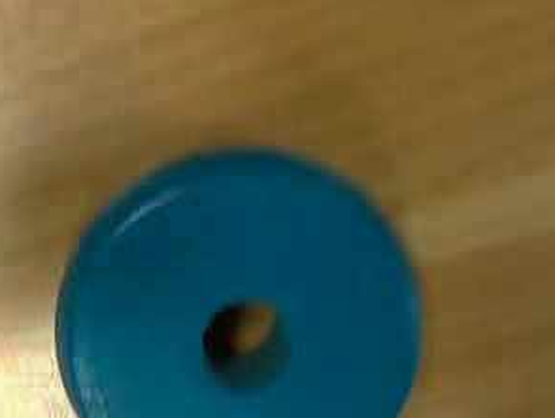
Which is nearer to us in this shot, the point at (x=412, y=165) or the point at (x=282, y=239)? Tell me briefly. It's the point at (x=282, y=239).
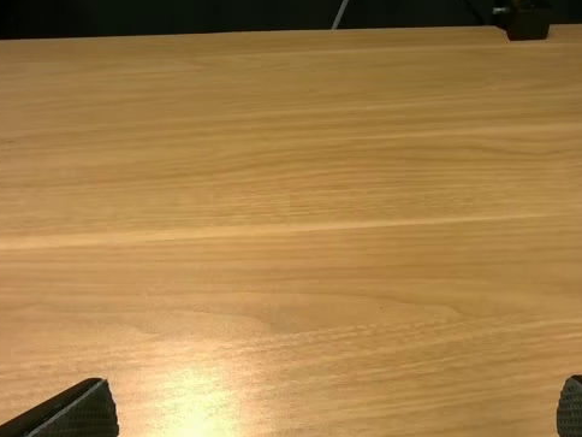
Which is nearer to us in this shot, the point at (x=532, y=355) or the point at (x=119, y=294)? Tell me briefly. It's the point at (x=532, y=355).
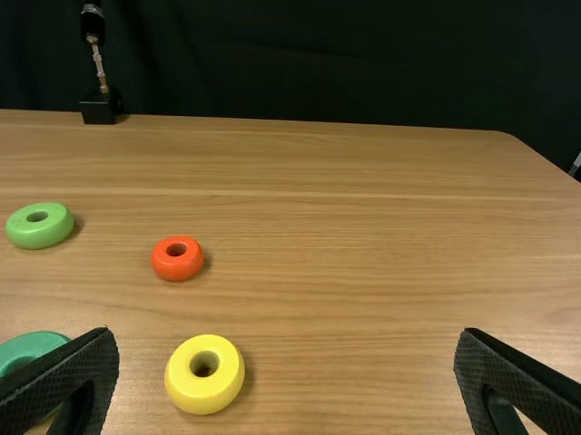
Which is nearer to us in this shot, the point at (x=403, y=93) or the point at (x=364, y=136)? Tell me briefly. It's the point at (x=364, y=136).
